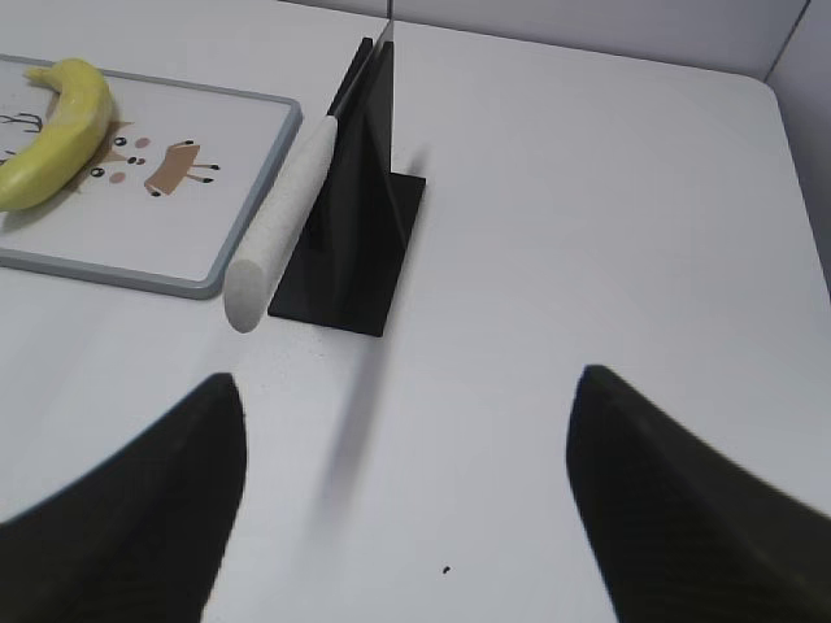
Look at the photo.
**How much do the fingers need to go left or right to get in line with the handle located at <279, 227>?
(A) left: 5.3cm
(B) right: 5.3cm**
(A)

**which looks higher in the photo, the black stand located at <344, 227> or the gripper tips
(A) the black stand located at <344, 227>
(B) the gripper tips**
(A)

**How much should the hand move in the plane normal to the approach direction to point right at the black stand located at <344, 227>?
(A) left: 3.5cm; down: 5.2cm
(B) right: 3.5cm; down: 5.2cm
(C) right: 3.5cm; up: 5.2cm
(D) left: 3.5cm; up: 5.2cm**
(A)

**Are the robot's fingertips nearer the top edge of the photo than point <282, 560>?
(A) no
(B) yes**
(B)

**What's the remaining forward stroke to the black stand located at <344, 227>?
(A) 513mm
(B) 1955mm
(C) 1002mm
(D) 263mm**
(D)

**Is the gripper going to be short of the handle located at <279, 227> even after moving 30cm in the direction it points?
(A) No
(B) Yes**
(A)

